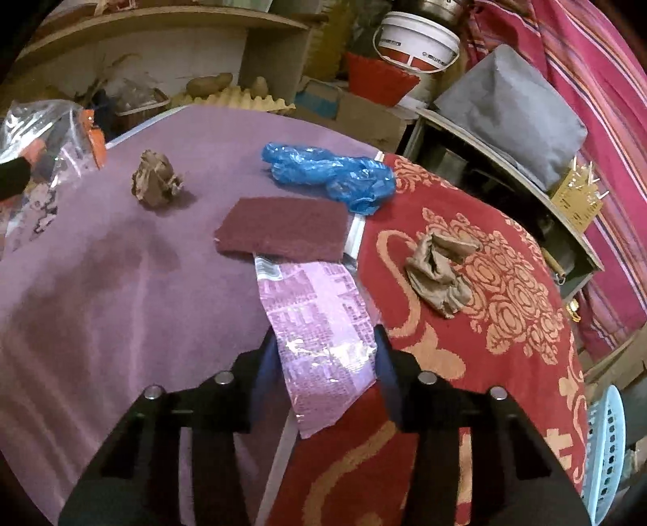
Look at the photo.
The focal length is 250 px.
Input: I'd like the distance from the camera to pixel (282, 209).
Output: around 16.6 centimeters
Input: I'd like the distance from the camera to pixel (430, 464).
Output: around 4.1 centimeters
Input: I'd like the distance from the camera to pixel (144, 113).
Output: around 32.6 centimeters
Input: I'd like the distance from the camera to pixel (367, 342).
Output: around 10.9 centimeters
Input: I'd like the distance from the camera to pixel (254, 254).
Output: around 14.7 centimeters
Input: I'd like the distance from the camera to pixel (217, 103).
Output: around 51.0 centimeters
